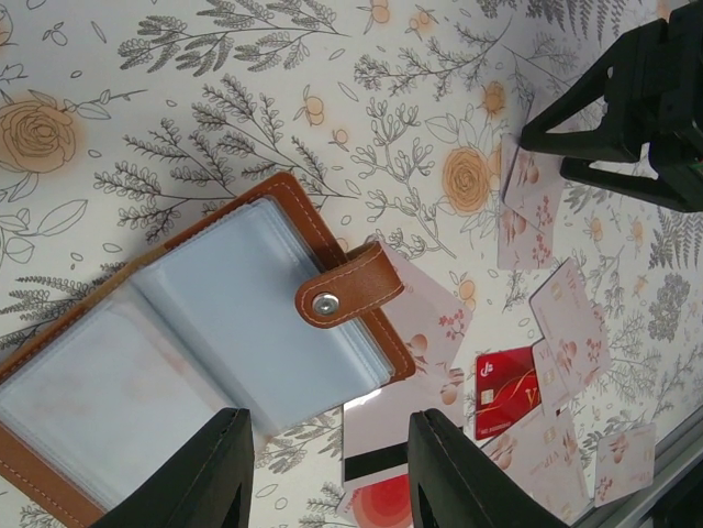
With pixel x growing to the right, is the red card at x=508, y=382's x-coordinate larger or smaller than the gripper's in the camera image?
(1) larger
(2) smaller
1

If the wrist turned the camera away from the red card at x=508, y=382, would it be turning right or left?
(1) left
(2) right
1

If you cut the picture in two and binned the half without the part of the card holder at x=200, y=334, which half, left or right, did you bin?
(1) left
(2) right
2

